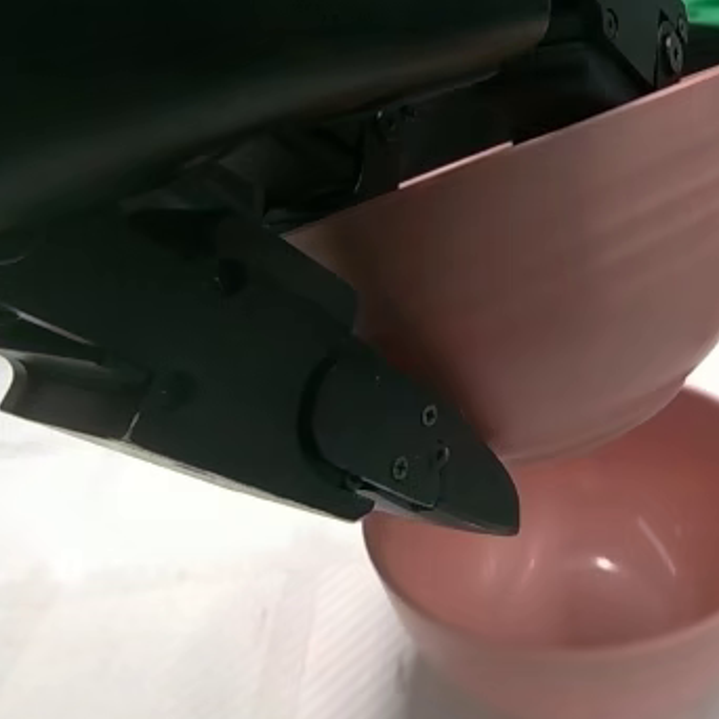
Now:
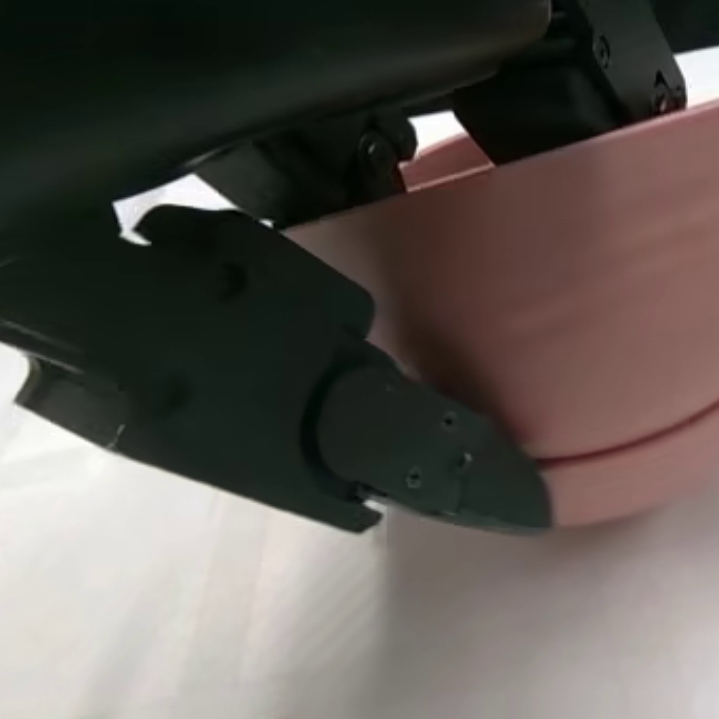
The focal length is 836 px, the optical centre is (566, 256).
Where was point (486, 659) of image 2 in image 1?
out of view
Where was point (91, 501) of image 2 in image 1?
[151, 621]
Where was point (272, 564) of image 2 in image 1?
[310, 700]
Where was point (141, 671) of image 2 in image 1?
out of view
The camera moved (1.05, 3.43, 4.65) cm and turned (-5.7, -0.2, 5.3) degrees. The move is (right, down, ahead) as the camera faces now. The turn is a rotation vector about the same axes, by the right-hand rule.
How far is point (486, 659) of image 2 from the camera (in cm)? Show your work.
Match in image 1: out of view, so can't triangulate
Depth ≈ 17.3 cm
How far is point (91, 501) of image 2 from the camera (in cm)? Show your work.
Match in image 1: (151, 621)
Lens distortion: small
With the camera's turn undone = (151, 621) rotated by (5.7, 0.2, -5.3) degrees = (201, 560)
Disparity in x = 201 − 91 = 110 px
Pixels from centre = 201 − 566 = -365 px
Depth = (focal length × move right − pixels from centre × move ahead) ÷ disparity = (836 × 1.05 − (-365) × 4.65) ÷ 110 = (877.8 − (-1697.25)) ÷ 110 = 2575.05 ÷ 110 = 23.4 cm
